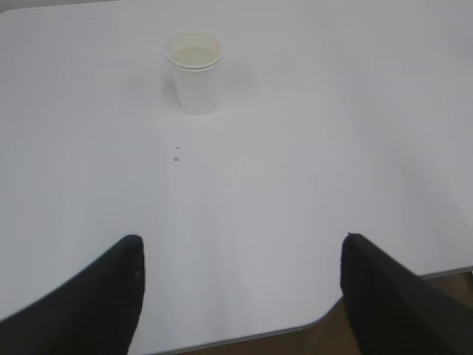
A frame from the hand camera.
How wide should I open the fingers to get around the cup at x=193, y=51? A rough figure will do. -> 5 centimeters
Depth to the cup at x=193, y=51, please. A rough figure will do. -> 46 centimeters
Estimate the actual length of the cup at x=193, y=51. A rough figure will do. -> 11 centimeters
